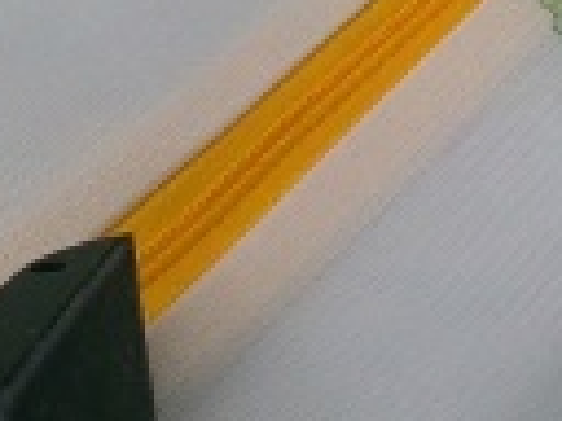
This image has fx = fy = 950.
- How far back from the lens is the spot at pixel (190,339)?
a: 10.5 centimeters
b: 5.2 centimeters
c: 2.5 centimeters
- a: 10.5 centimeters
- How far back from the lens is the spot at pixel (414,243)?
a: 41.0 centimeters
b: 21.0 centimeters
c: 5.5 centimeters
d: 10.8 centimeters
- d: 10.8 centimeters
- How far back from the lens is the spot at pixel (555,173)?
a: 11.1 centimeters
b: 7.1 centimeters
- a: 11.1 centimeters
- How far back from the lens is the spot at pixel (6,392)?
a: 6.8 centimeters
b: 11.8 centimeters
c: 3.9 centimeters
- a: 6.8 centimeters
- How far back from the lens is the spot at pixel (160,50)?
a: 12.4 centimeters
b: 8.7 centimeters
c: 17.5 centimeters
- a: 12.4 centimeters
- How far back from the lens is the spot at pixel (270,353)?
a: 6.8 centimeters
b: 4.5 centimeters
c: 10.3 centimeters
- c: 10.3 centimeters
- What's the depth of the spot at pixel (559,28) in this frame?
a: 58.0 centimeters
b: 12.0 centimeters
c: 34.3 centimeters
d: 20.3 centimeters
- b: 12.0 centimeters
